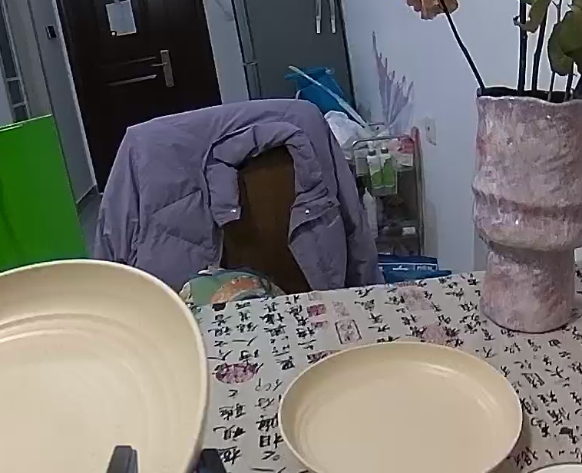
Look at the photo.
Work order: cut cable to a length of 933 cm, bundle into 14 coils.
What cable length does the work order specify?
933 cm
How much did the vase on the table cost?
I can't tell its price from the photo.
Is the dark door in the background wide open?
No, the door looks closed.
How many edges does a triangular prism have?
Nine edges
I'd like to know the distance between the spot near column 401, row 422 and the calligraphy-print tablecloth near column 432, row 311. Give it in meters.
About 0.22 metres
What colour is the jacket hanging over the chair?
Greyish purple
